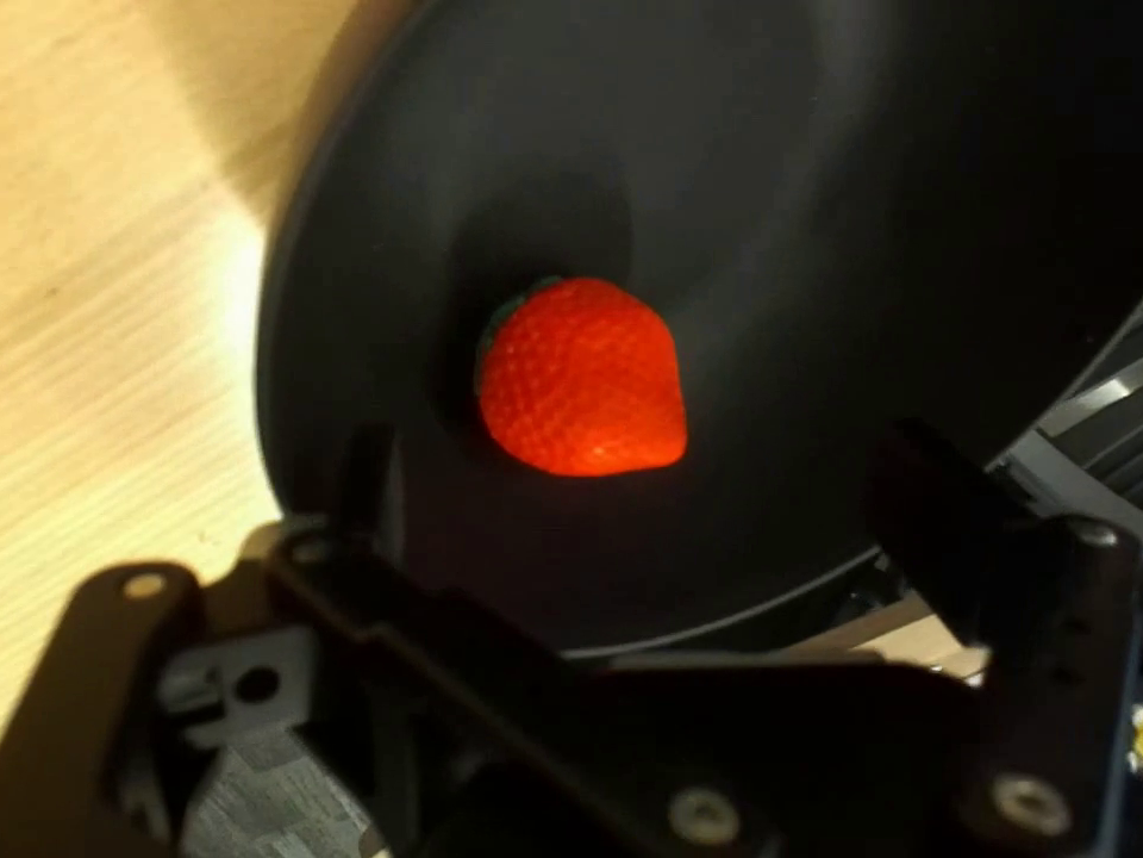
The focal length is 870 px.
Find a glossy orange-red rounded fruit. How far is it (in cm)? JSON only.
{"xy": [580, 397], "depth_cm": 17.3}
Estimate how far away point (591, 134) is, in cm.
17.4
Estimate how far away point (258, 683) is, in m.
0.106
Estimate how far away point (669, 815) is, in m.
0.067
